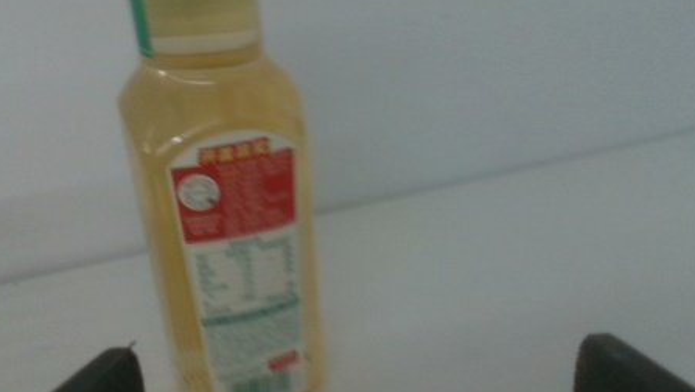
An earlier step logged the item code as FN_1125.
In this image, which is closer: the surface at (493, 280) or the surface at (218, 283)?
the surface at (218, 283)

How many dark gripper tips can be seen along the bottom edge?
Two gripper tips

How much greater is the camera distance to the surface at (496, 95) than to the yellow bottle seen at (218, 201)? Round it. Write numbers in words.
nine inches

Give the 3D distance separating the yellow bottle seen at (218, 201) and the surface at (339, 156). Round it. Write numbers in words.
eight inches

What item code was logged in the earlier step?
The item code logged was FN_1125.

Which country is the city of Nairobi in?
Kenya

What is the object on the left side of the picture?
It is a bottle of yellowish liquid.

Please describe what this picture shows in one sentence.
A bottle of yellowish liquid with a red and white label stands on a white surface, with two dark gripper tips at the bottom edge of the view.

